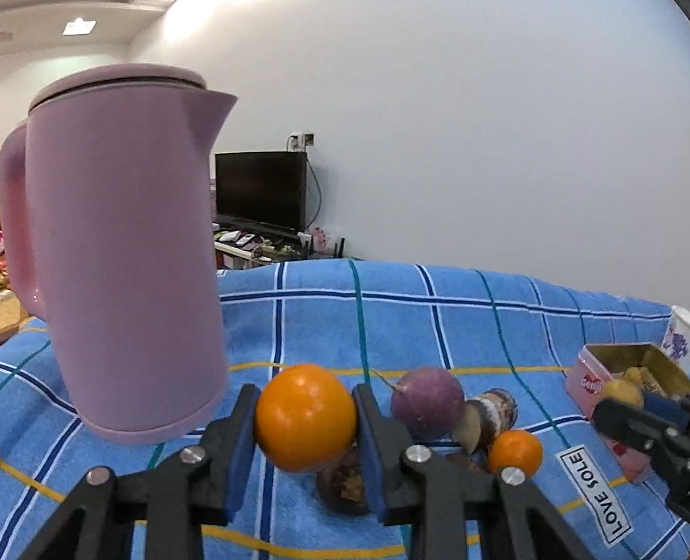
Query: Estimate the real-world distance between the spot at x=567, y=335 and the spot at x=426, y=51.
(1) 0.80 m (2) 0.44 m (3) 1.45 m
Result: 3
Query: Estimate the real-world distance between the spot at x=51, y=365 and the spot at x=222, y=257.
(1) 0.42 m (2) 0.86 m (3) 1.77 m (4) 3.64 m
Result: 3
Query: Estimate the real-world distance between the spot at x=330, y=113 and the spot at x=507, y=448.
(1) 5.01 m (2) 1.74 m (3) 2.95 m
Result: 2
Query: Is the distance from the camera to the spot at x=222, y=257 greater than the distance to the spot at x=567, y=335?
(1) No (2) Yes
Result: 2
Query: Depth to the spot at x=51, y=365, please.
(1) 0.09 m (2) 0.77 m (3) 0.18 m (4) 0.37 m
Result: 3
